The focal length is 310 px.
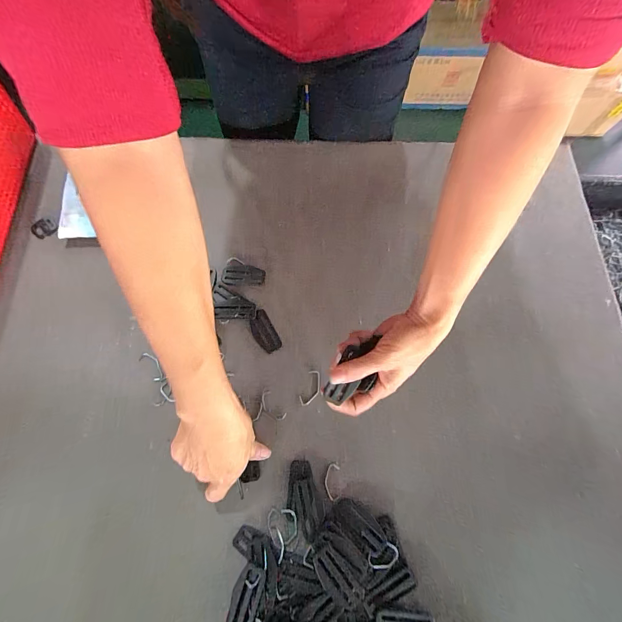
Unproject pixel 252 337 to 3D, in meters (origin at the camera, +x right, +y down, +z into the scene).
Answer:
(-0.074, 0.034, 0.395)

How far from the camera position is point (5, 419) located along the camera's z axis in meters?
0.36

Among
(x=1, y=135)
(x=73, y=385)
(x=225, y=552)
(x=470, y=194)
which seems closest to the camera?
(x=470, y=194)

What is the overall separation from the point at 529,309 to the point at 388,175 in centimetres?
27.7

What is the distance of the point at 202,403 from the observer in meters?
0.26

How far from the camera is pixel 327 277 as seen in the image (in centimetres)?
42.3

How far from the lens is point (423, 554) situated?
1.088 feet

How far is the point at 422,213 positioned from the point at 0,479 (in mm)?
620

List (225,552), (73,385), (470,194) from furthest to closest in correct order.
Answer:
(73,385)
(225,552)
(470,194)

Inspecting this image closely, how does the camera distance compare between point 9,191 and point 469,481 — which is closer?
point 469,481

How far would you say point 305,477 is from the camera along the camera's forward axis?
1.143 ft

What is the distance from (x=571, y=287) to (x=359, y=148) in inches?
14.35

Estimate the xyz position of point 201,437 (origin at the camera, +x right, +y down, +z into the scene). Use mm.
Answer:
(-94, 108, 264)

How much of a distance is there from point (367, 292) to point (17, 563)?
0.48 meters

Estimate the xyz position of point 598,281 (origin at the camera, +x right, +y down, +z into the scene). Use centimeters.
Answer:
(40.0, -4.1, 43.0)

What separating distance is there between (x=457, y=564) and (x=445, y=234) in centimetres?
34.7

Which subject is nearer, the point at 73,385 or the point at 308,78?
the point at 73,385

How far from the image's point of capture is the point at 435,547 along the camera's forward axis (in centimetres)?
33.6

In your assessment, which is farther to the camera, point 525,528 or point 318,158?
point 318,158

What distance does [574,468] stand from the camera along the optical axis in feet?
1.19

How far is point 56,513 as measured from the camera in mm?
331

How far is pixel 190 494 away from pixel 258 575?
0.11m

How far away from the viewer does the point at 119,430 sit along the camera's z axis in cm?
36.7
